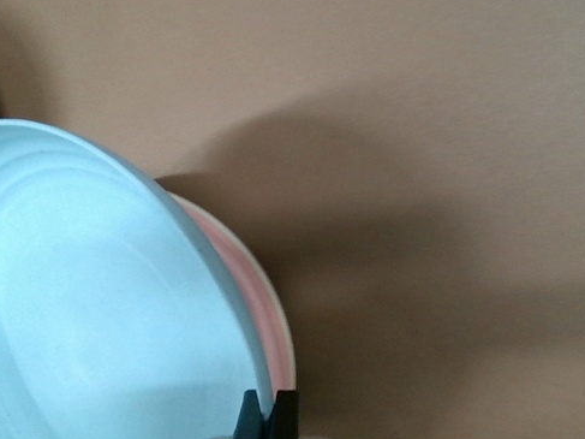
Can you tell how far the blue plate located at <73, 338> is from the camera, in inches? 8.4 in
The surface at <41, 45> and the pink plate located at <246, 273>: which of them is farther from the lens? the surface at <41, 45>
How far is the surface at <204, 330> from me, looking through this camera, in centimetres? 18.2 cm
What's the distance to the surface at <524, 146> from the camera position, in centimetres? 20.8 cm
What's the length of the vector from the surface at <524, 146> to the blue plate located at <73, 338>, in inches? 8.8 in
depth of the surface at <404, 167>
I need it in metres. 0.230 m
